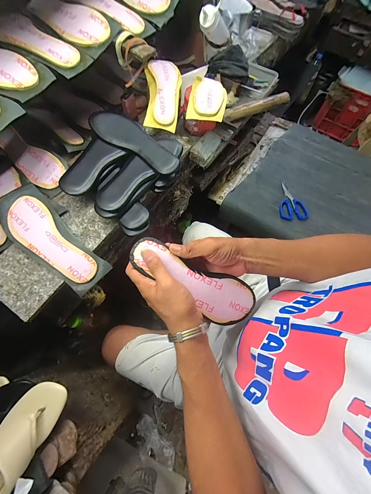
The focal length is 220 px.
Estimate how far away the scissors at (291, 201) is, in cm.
74.8
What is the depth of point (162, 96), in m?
0.565
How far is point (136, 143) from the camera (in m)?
0.504
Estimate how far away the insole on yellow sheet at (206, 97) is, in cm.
58.0
